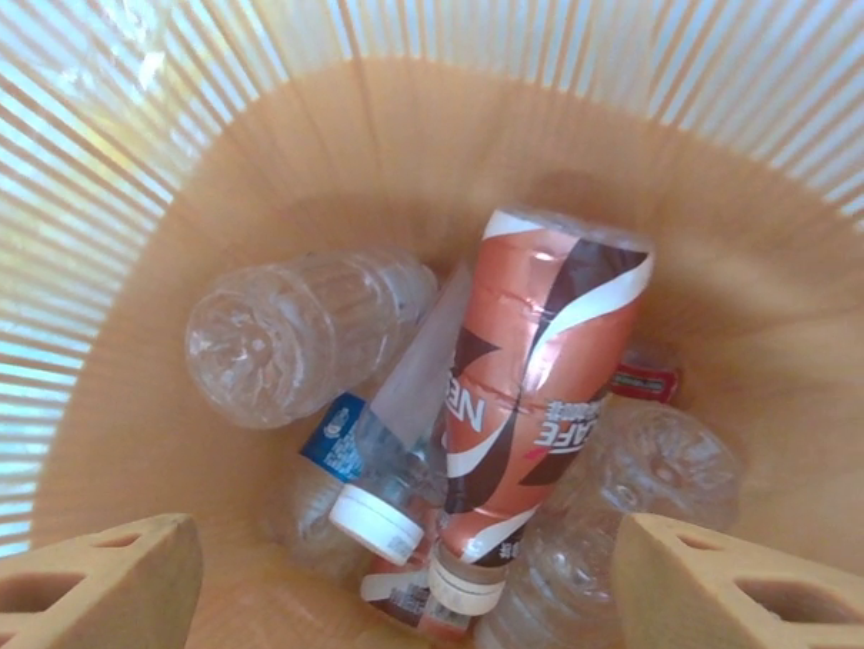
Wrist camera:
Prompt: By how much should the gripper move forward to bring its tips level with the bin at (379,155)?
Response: 16.5 centimeters or so.

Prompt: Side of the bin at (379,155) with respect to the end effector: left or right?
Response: Left, that's it.

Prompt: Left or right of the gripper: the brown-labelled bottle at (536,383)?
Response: Pretty sure it's right.

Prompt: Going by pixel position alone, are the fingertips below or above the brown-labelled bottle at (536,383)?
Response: In the image, the fingertips are below the brown-labelled bottle at (536,383).

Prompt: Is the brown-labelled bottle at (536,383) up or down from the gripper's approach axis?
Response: The gripper should go down.

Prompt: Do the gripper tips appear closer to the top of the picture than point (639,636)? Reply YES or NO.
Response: YES.

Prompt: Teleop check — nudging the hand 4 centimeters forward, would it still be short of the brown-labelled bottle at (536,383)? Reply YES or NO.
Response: YES.

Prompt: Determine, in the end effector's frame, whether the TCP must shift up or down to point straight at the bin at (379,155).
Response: Go up.

